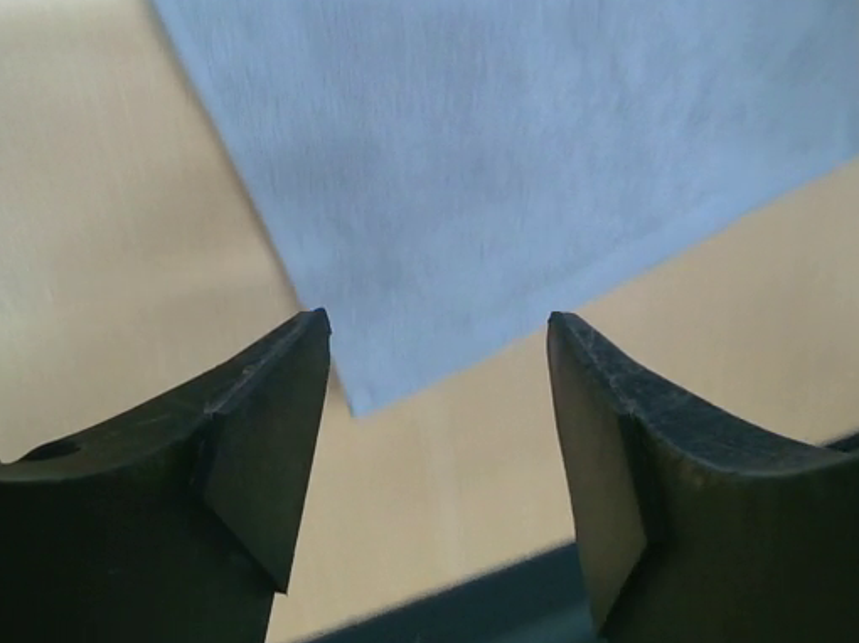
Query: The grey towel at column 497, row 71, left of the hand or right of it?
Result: right
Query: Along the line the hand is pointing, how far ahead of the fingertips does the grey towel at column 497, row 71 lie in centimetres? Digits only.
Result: 11.6
